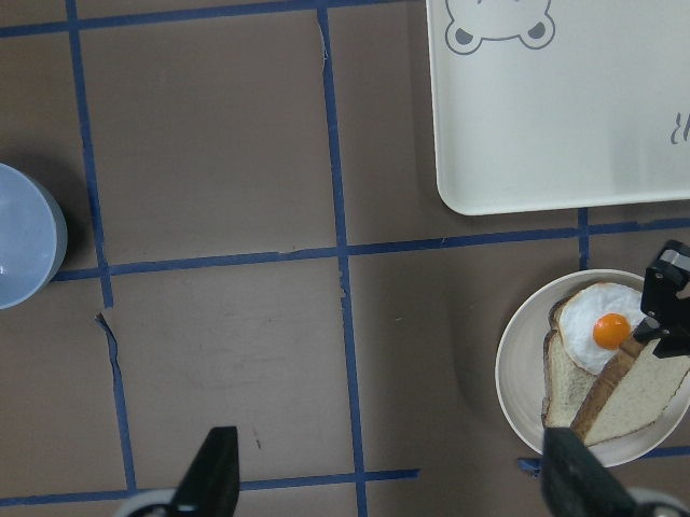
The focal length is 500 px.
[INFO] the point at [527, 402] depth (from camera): 509 mm
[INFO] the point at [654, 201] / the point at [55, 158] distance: 601 mm
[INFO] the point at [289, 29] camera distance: 484 mm
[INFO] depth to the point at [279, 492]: 531 mm
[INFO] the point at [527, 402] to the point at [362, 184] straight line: 278 mm
